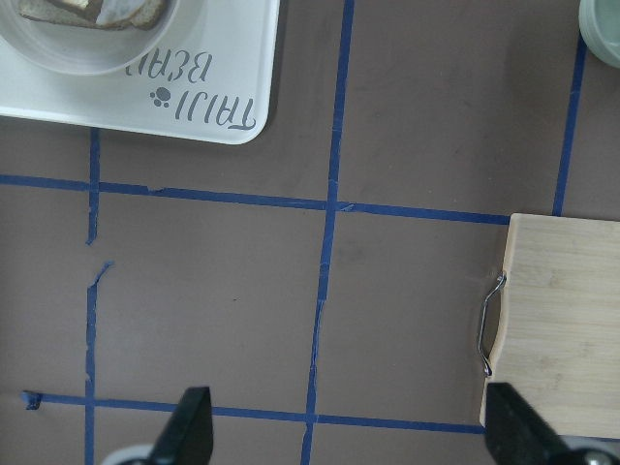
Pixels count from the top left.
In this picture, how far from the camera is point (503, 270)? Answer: roughly 18.7 in
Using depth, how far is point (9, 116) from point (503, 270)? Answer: roughly 21.0 in
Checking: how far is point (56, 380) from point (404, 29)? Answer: roughly 20.6 in
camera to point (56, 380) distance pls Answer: roughly 19.3 in
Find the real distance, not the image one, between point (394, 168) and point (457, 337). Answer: roughly 7.8 in
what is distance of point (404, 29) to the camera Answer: roughly 17.5 in
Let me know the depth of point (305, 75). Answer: roughly 17.7 in
